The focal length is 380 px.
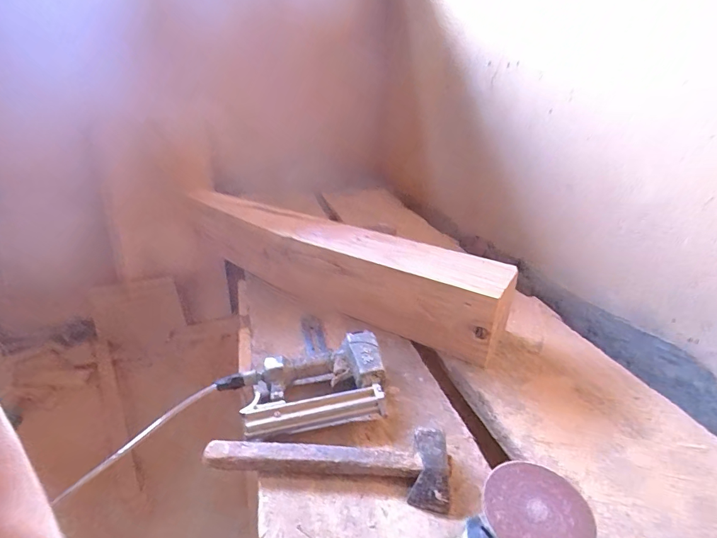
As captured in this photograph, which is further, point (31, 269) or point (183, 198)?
point (31, 269)

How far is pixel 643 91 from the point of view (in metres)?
0.839

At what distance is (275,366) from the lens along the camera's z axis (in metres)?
0.637

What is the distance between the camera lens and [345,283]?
83.7cm

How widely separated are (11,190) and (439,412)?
2265 mm

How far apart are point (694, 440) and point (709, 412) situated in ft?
0.569

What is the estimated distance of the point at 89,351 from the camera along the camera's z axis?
1778mm

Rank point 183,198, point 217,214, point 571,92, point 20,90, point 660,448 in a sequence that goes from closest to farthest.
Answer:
point 660,448 < point 571,92 < point 217,214 < point 183,198 < point 20,90

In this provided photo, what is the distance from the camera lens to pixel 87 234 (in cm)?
196.2

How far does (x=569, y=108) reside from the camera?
1014mm

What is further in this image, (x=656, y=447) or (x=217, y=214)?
(x=217, y=214)

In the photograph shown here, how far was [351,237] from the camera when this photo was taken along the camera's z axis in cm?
90.9

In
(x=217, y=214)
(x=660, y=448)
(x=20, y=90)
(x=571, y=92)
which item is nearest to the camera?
(x=660, y=448)

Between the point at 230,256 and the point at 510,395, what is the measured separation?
0.825 m

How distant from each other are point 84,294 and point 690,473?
2.301 m

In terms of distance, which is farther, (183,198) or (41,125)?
(41,125)

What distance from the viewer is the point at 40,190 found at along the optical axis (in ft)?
6.203

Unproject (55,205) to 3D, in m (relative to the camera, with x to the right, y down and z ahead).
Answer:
(-1.507, -0.315, 1.914)

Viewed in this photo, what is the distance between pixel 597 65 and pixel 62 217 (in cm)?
228.5

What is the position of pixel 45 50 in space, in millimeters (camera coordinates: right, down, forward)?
(-1412, -986, 1736)

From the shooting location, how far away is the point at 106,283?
1.948 meters

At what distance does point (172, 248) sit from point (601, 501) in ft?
6.584

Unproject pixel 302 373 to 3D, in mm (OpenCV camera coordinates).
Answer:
(-96, 177, 651)
